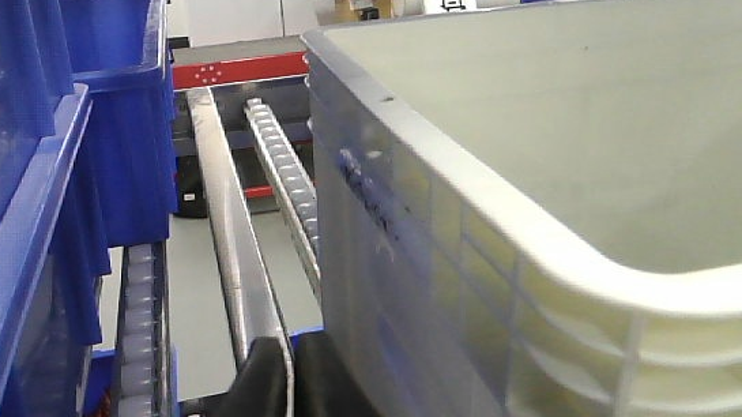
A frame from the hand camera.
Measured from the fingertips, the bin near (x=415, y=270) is one hundred eighteen millimetres away.
